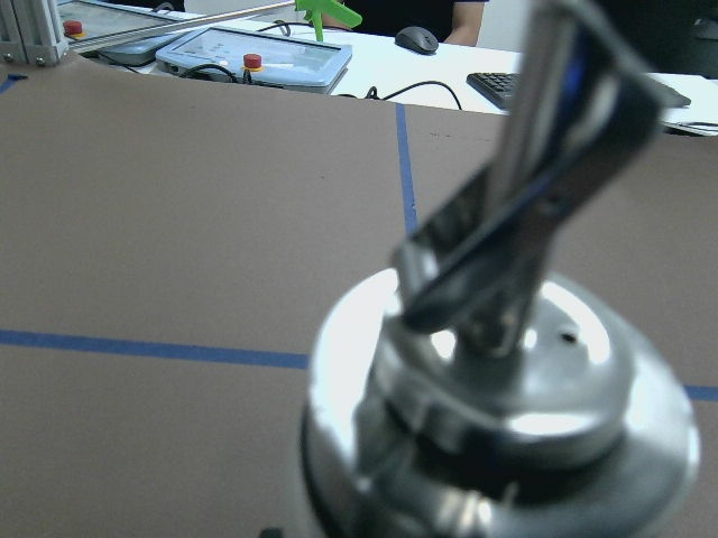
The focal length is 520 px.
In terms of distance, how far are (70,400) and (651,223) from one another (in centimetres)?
45.1

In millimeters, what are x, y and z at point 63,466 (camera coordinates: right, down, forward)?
(-128, 86, 222)

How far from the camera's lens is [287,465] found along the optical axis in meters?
0.235

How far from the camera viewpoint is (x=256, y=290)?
12.77 inches

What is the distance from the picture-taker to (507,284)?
0.121 meters

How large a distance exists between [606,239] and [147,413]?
1.178 feet

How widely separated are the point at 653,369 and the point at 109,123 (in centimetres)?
48.1

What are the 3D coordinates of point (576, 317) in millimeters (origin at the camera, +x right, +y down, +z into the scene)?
(64, 15, 154)

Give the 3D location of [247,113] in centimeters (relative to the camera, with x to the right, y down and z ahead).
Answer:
(-11.6, -15.7, 53.1)

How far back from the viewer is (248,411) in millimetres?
255

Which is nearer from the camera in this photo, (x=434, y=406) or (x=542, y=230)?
(x=542, y=230)

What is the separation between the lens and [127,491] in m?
0.217

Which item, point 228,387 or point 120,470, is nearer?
point 120,470

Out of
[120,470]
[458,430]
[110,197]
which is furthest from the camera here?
[110,197]

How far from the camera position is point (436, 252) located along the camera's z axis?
12.6 cm

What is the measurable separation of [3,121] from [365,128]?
1.083 ft

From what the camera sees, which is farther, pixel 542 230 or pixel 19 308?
pixel 19 308

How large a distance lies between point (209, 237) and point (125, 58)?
65.5 cm

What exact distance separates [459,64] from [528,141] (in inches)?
42.46

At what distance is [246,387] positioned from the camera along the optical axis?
0.266 metres

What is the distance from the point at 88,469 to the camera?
0.223 meters

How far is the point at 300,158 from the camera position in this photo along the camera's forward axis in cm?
46.9

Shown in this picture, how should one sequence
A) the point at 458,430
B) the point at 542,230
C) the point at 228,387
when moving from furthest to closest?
the point at 228,387 → the point at 458,430 → the point at 542,230
